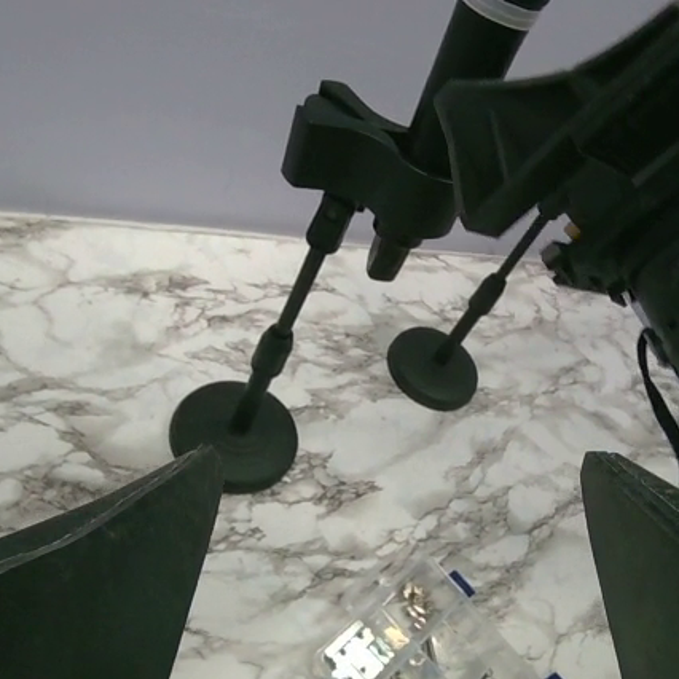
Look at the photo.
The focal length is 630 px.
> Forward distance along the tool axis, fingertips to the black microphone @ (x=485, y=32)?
207 millimeters.
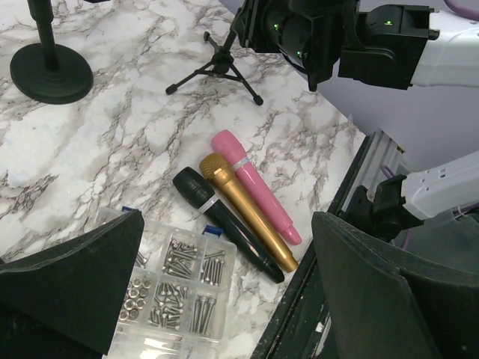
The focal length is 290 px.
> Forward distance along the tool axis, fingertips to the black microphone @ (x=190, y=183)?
202 millimeters.
